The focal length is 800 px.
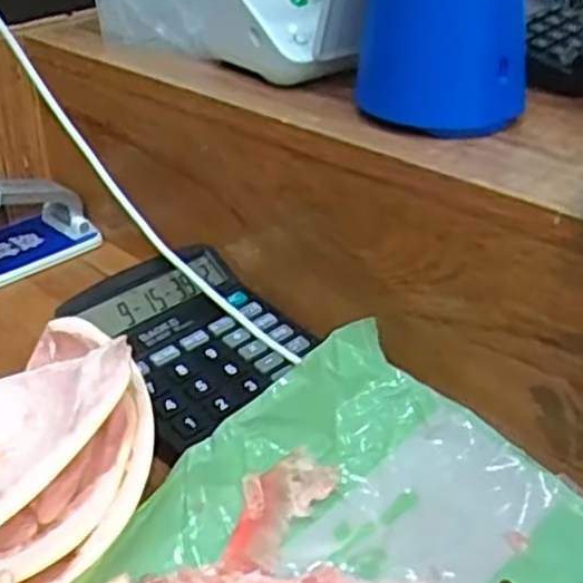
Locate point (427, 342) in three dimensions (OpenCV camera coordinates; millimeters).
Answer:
(73, 27, 427)

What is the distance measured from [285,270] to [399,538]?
0.185 m

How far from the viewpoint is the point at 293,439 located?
396 mm

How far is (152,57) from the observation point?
53.8cm

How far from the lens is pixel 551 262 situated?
0.351 metres

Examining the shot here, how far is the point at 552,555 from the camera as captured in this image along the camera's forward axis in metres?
0.363

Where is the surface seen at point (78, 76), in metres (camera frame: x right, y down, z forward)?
(-0.149, -0.150, 0.557)

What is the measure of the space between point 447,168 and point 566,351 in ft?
0.332

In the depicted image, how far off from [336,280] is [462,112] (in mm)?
120

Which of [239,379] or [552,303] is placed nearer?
[552,303]

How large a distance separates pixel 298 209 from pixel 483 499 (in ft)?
0.612

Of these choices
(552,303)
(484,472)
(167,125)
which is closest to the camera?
(552,303)

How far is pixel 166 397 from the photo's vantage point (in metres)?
0.438

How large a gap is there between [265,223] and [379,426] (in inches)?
5.84

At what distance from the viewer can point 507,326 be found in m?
0.384

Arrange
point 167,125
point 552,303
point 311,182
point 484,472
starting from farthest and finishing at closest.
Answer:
point 167,125 > point 311,182 > point 484,472 > point 552,303

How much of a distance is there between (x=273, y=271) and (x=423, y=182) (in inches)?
5.86

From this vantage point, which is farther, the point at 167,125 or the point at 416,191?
the point at 167,125

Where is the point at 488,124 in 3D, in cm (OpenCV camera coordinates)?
(10.2, -8.7, 41.0)

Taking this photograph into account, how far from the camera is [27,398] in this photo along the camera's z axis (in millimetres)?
370

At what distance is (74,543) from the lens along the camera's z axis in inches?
13.27

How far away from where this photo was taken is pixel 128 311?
1.605ft

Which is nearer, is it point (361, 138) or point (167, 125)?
point (361, 138)
